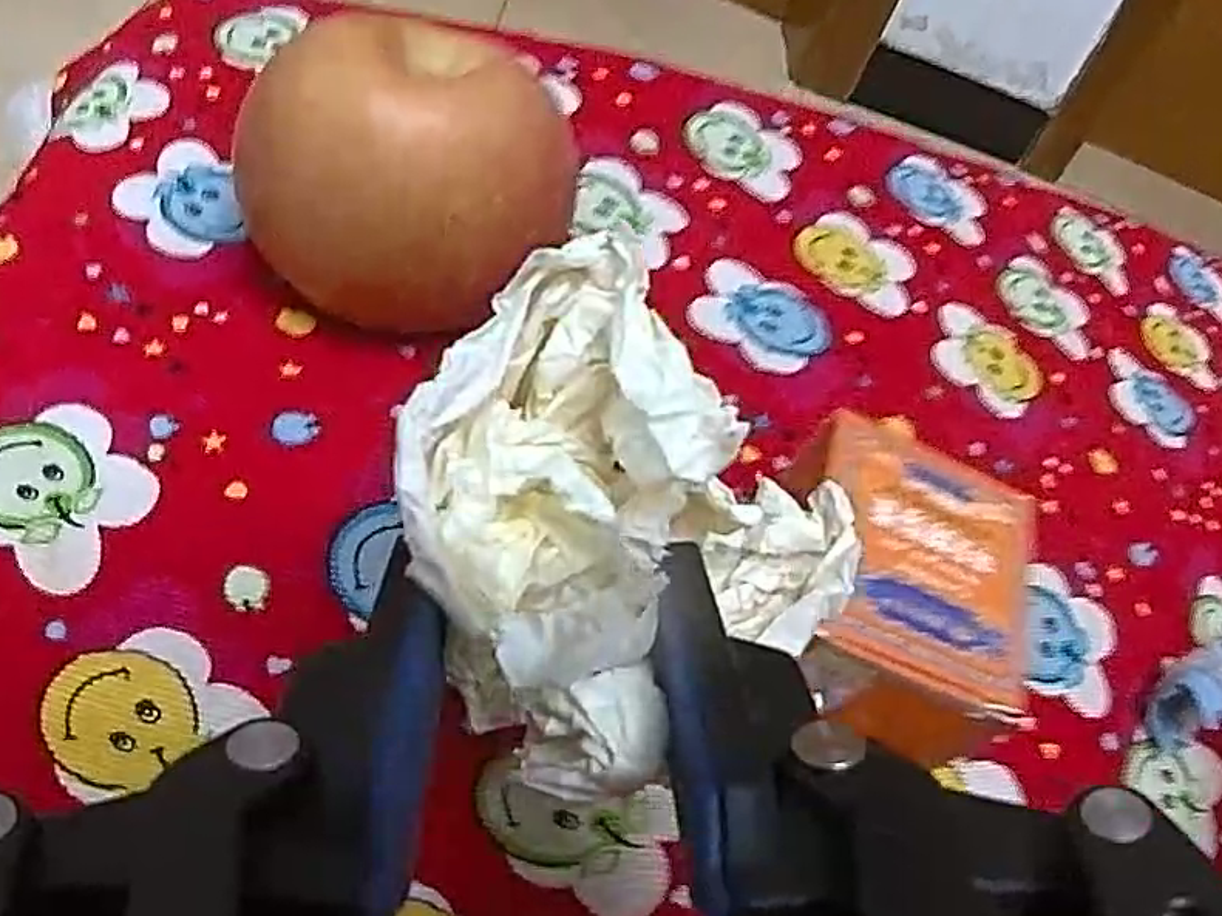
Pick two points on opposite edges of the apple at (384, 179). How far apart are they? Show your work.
True span ≈ 6.7 cm
Edge pixels: (282, 278), (515, 53)
Span in the image = √((515 - 282)² + (278 - 53)²) = 324 px
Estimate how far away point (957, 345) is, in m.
0.254
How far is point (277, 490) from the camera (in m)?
0.172
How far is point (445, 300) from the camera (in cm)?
19.2
